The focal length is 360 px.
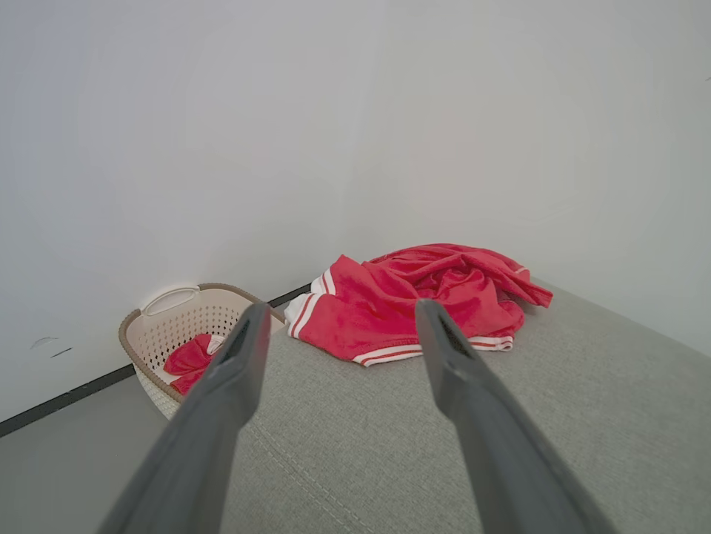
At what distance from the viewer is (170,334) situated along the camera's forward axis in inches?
28.01

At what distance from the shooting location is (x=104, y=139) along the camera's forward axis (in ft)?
1.587

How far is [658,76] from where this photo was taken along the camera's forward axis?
0.536 m

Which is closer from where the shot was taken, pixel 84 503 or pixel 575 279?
pixel 84 503

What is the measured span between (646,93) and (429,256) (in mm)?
445

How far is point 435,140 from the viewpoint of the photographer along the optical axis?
76.6 centimetres

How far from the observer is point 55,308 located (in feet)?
1.723

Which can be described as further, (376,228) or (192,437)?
(376,228)

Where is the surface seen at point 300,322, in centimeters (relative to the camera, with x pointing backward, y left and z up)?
(-38.1, 5.8, -5.9)

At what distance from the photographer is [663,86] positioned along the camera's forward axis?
53.7cm

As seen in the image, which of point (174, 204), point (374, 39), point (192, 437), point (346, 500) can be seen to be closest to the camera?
point (192, 437)

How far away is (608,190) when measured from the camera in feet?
2.023

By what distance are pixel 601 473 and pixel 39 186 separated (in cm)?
67.9

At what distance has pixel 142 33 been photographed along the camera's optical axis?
46.3 centimetres

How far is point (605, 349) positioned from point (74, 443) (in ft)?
2.426

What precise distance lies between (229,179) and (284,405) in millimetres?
498

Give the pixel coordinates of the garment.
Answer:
[408,301]

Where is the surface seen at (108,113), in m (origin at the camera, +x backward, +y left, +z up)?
(-0.475, 0.340, 0.211)
